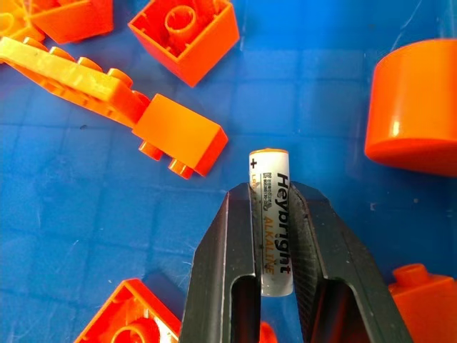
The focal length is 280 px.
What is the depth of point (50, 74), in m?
0.118
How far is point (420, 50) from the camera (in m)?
0.084
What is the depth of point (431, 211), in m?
0.100
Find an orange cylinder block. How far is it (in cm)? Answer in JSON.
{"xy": [413, 114], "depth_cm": 8.0}
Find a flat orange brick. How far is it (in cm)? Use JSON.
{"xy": [178, 136], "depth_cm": 11.7}
